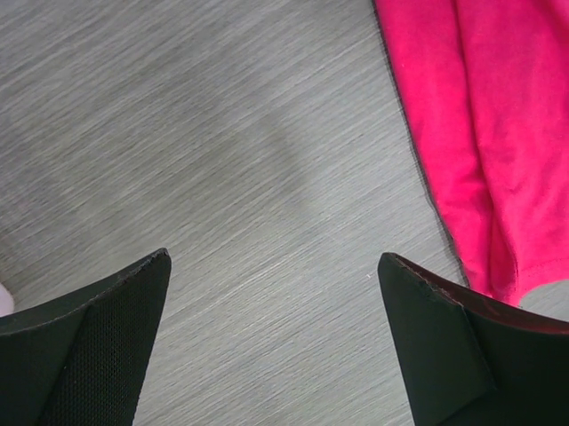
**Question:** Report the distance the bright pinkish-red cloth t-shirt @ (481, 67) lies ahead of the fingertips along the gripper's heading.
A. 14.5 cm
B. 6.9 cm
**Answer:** A

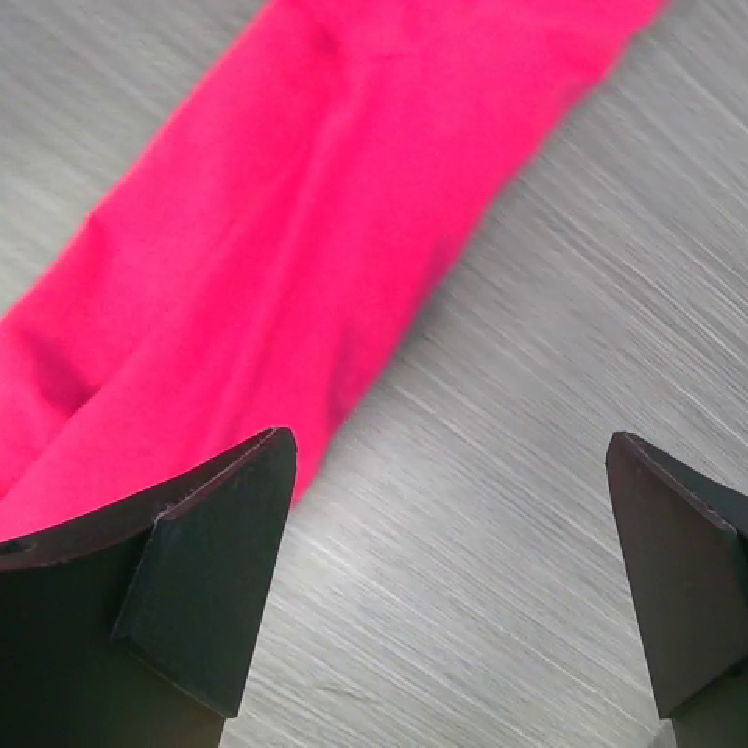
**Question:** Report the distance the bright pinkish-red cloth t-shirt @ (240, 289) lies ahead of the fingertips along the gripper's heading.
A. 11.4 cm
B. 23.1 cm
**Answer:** A

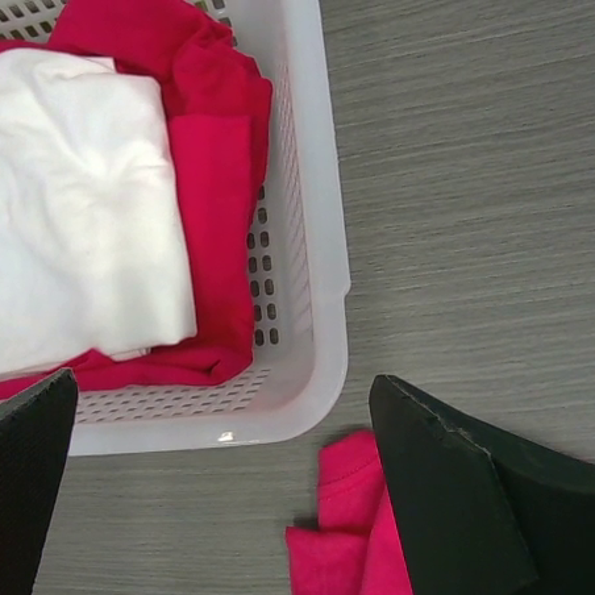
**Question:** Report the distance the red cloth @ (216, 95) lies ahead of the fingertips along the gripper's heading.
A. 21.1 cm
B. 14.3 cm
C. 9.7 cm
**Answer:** A

